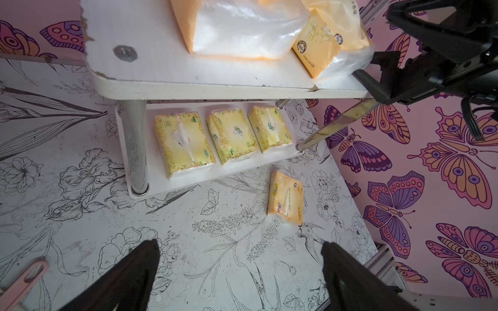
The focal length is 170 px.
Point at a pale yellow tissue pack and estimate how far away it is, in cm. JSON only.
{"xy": [187, 153], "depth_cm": 34.2}
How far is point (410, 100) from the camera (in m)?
0.215
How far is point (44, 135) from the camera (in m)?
0.348
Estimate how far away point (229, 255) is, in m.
0.406
